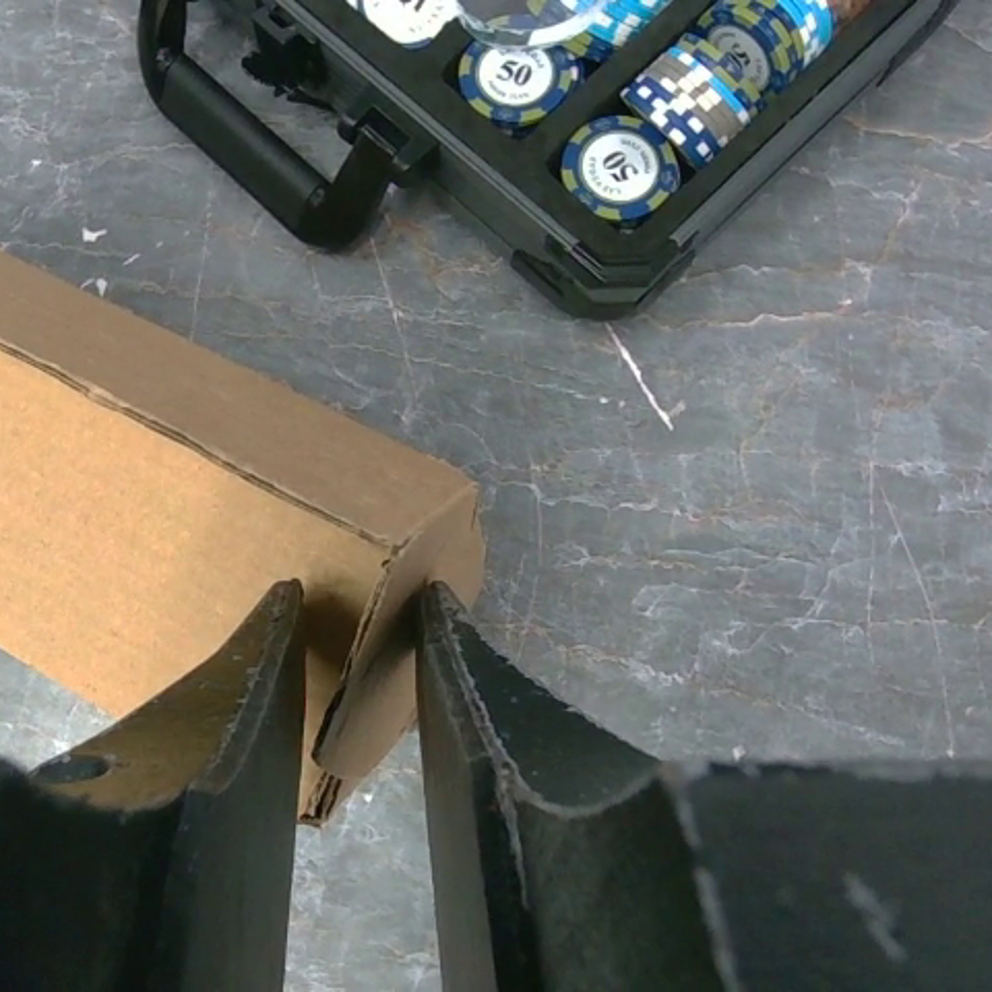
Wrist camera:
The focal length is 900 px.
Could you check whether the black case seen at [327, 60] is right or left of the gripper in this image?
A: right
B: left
B
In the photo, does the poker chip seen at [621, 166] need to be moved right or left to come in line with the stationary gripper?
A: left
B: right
A
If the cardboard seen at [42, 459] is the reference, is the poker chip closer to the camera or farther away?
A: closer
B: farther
B
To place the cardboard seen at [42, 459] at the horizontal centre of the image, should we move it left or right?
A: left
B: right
B
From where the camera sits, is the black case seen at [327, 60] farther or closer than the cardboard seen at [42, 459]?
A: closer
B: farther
B
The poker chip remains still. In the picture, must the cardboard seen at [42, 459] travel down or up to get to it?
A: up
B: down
A
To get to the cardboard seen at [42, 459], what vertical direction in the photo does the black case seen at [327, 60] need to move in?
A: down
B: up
A
